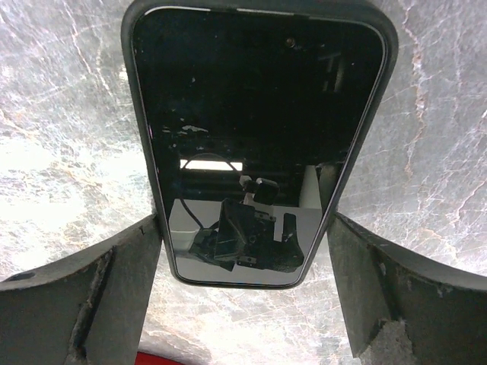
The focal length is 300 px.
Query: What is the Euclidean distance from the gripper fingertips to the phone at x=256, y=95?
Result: 7.2 cm
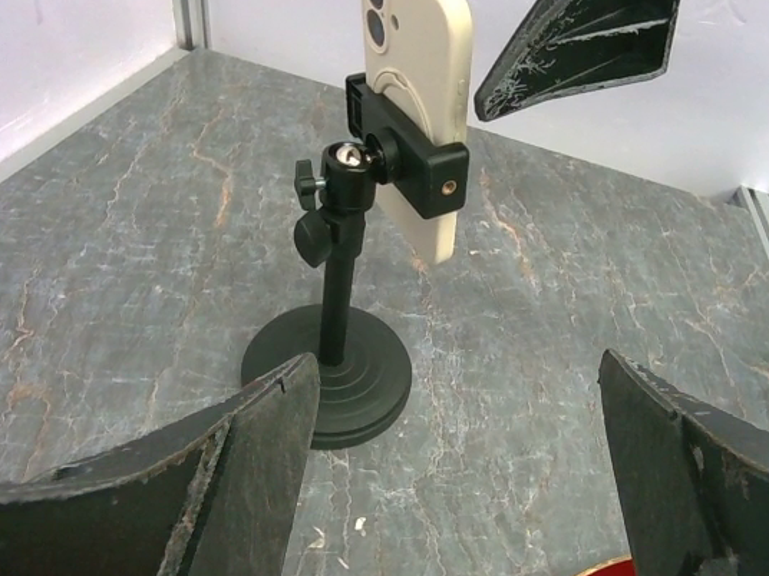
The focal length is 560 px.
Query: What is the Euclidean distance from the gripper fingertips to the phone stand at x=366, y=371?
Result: 23.8 cm
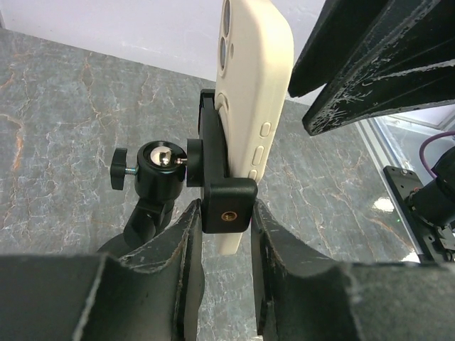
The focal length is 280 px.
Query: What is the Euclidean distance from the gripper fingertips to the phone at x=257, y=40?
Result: 8.5 cm
